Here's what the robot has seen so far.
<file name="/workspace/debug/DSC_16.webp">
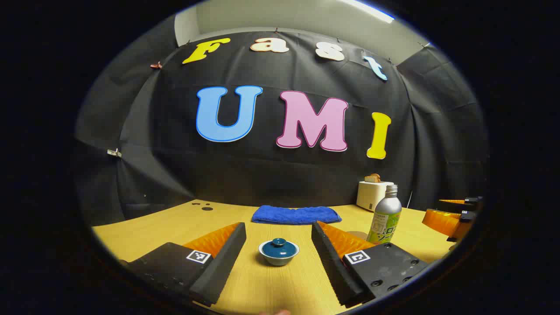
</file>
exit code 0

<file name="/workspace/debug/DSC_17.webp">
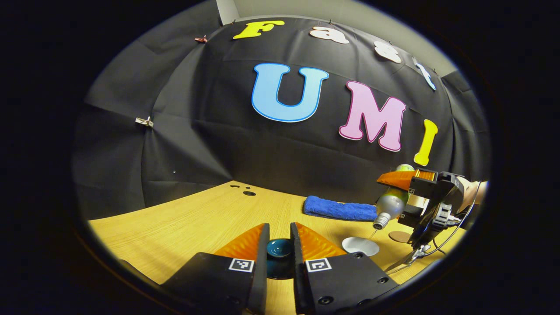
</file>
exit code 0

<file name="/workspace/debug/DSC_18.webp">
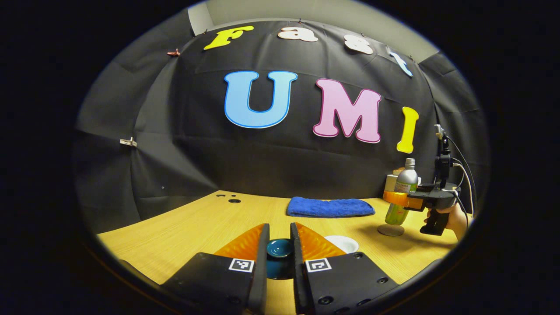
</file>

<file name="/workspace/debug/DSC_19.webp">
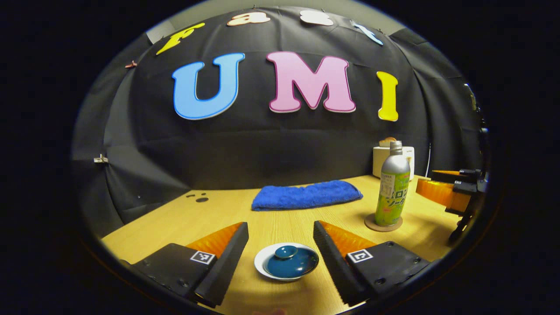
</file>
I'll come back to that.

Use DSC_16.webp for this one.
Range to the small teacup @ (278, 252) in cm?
20.9 cm
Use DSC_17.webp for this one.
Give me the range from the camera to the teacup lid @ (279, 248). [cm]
9.9 cm
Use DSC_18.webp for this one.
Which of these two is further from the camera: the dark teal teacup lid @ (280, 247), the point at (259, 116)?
the point at (259, 116)
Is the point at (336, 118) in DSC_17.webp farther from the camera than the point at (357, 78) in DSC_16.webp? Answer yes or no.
no
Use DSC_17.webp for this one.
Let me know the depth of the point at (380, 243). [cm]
23.5 cm
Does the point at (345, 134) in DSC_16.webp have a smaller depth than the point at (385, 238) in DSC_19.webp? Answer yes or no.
no
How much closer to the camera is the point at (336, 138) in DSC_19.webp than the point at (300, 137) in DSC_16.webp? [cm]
10.2 cm
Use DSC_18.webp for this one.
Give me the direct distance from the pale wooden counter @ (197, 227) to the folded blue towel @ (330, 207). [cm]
45.6 cm
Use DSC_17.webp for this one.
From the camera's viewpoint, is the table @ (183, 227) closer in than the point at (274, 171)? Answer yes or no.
yes
